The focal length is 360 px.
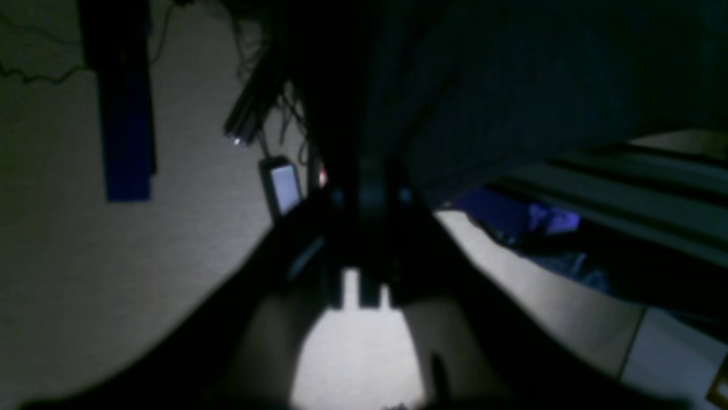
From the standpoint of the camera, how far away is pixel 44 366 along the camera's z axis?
0.82 meters

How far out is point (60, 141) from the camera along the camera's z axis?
73.3cm

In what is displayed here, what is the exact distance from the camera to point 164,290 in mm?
893

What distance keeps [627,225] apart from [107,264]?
3.235 ft

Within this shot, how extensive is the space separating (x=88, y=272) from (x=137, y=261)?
0.328ft

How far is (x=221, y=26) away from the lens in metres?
0.80

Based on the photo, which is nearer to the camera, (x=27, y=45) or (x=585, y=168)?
(x=585, y=168)

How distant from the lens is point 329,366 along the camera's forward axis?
121.5 centimetres

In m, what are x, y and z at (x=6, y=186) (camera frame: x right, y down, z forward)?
(-0.723, -0.037, 0.713)

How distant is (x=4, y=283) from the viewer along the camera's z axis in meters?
0.75

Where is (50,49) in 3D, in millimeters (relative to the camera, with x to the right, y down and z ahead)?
(-603, -299, 682)

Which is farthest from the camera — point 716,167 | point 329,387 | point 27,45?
point 329,387

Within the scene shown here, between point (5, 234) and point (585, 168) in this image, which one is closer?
point (585, 168)

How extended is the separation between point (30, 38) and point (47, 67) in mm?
53

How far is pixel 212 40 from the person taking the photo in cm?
80.1

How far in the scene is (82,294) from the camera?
32.24 inches

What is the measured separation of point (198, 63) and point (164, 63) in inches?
2.72

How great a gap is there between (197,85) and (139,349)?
680 millimetres

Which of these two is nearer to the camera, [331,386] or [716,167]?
[716,167]

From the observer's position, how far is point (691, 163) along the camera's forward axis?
0.831ft

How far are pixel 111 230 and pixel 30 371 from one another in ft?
1.27

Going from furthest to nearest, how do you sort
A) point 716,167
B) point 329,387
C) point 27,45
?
point 329,387
point 27,45
point 716,167

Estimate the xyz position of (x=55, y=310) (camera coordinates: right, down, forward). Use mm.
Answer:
(-707, 242, 802)
